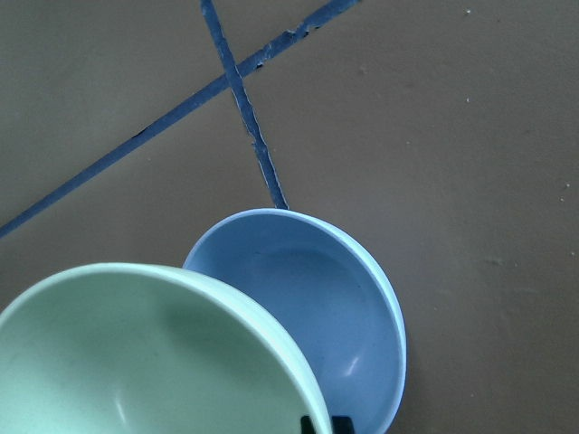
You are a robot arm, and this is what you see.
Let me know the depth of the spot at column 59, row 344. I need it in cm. 18.9 cm
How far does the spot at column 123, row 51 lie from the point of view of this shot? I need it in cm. 32.4 cm
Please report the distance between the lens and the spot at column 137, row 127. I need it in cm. 32.6 cm
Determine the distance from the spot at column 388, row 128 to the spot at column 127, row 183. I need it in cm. 21.3 cm
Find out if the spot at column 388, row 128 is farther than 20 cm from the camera yep
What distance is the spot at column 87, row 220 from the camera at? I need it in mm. 364 mm
